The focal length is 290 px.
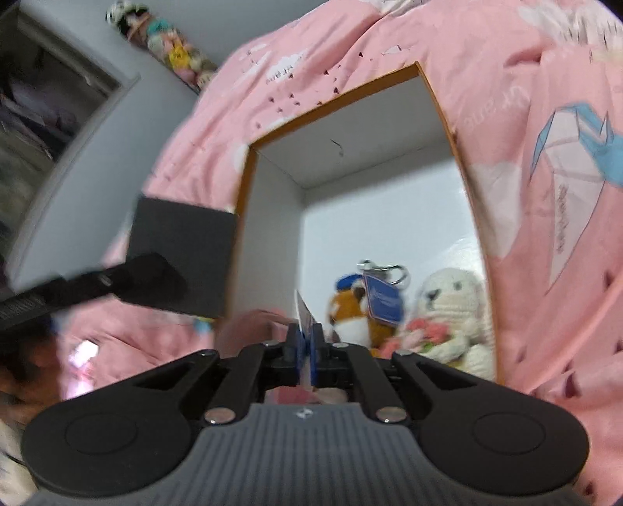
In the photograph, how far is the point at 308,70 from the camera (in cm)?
51.4

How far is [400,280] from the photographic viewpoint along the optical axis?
276 mm

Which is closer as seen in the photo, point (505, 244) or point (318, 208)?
point (505, 244)

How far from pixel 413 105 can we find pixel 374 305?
20.9cm

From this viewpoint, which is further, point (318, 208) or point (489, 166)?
point (318, 208)

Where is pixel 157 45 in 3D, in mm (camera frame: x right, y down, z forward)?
(-1096, -1582, 1498)

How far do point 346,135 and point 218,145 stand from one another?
330 mm

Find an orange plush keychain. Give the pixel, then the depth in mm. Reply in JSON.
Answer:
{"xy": [350, 311], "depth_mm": 232}

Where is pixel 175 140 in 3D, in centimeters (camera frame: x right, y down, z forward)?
(-43.2, -39.4, 83.4)

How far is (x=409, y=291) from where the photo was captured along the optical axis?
265mm

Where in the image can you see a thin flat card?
(303,311)

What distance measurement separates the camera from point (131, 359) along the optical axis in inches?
14.34

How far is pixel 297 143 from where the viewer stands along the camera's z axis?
323 millimetres

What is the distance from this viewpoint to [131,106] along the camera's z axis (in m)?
1.496

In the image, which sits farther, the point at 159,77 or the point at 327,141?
the point at 159,77

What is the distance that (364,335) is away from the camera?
21.8 cm

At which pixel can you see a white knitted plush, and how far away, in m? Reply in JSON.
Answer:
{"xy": [451, 307], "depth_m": 0.184}

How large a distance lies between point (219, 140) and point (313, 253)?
0.386 meters

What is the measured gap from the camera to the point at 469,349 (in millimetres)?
159

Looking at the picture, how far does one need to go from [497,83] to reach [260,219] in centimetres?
29.1
